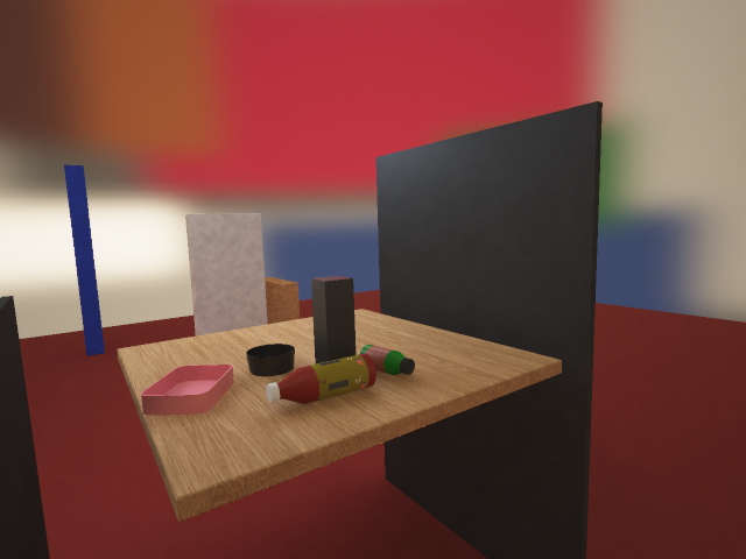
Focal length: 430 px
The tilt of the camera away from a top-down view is 83°.
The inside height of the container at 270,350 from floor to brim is 3.8 centimetres.
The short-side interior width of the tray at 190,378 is 10.7 centimetres.
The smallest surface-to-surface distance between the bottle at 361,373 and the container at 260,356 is 12.1 centimetres.
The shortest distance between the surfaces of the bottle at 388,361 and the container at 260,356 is 13.6 centimetres.
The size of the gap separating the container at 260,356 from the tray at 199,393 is 4.0 centimetres.
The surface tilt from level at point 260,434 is 0°.
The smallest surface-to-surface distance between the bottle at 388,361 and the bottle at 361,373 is 4.7 centimetres.
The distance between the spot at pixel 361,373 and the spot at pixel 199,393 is 29.6 centimetres.
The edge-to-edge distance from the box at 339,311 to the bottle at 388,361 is 3.6 centimetres.
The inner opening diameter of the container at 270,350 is 9.5 centimetres.
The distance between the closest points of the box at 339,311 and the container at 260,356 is 6.9 centimetres.
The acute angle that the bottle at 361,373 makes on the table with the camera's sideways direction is 32°.
